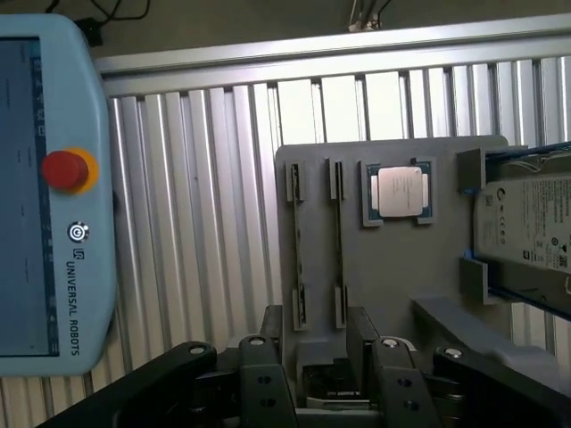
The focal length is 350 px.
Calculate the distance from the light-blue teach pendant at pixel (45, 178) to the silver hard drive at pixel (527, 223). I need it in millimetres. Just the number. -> 351
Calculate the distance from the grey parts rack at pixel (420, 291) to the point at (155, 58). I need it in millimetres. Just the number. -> 320
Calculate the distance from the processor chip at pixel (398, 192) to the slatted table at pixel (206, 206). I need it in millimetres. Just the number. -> 171
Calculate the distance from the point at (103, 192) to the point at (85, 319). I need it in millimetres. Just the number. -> 107
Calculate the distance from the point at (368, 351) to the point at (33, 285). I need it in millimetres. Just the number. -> 298
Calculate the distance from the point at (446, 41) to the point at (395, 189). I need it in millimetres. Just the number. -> 148
